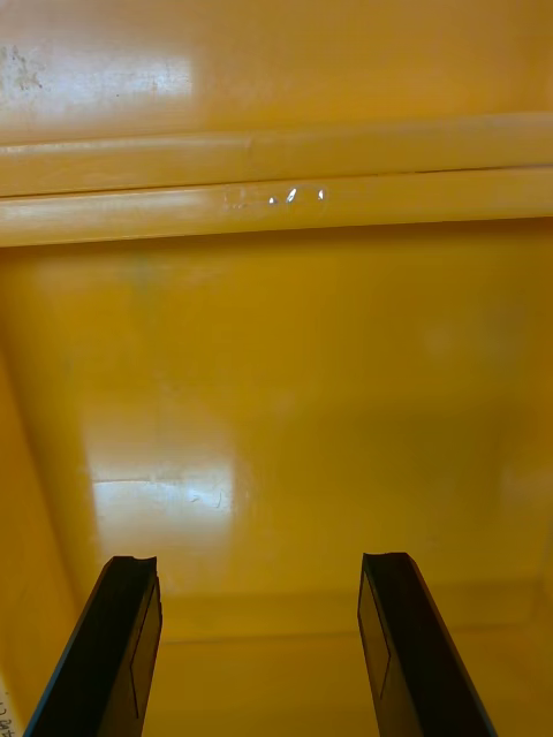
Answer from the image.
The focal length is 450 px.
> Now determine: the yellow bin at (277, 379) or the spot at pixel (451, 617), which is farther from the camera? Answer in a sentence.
Comparing how far the yellow bin at (277, 379) and the spot at pixel (451, 617) are from the camera, the farther is the spot at pixel (451, 617).
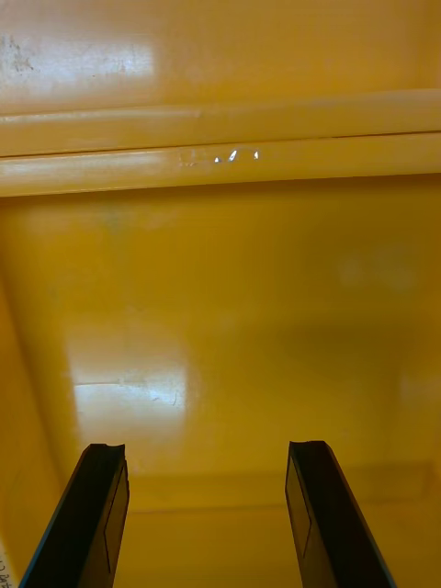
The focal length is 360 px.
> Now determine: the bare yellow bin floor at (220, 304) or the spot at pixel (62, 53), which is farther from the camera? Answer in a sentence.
Comparing how far the bare yellow bin floor at (220, 304) and the spot at pixel (62, 53) are from the camera, the farther is the bare yellow bin floor at (220, 304).
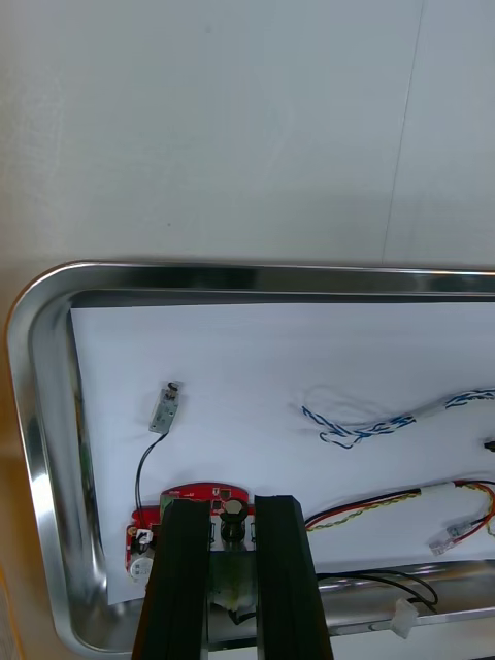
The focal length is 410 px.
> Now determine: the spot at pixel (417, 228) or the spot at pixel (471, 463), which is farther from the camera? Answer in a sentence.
Comparing how far the spot at pixel (417, 228) and the spot at pixel (471, 463) are from the camera, the farther is the spot at pixel (471, 463).
